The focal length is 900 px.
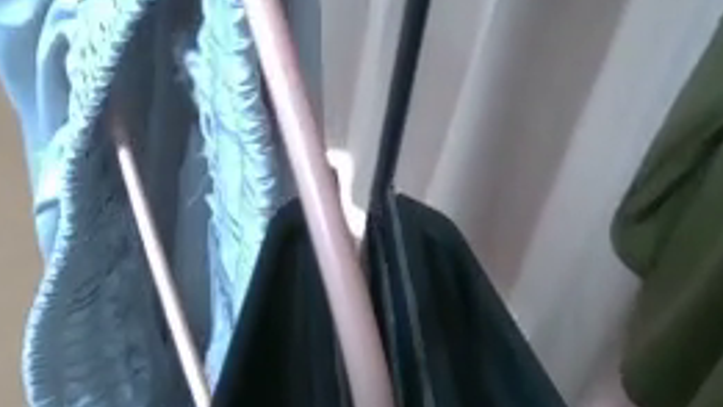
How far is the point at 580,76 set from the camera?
901 millimetres

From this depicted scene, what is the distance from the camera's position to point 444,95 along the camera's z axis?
1131mm

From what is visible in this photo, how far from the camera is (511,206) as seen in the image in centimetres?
109.6

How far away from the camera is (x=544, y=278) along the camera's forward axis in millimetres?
1105

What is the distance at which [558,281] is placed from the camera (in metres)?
1.086

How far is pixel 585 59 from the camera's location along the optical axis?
0.885m

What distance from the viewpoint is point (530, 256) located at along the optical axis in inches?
43.44

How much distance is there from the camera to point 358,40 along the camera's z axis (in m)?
1.204
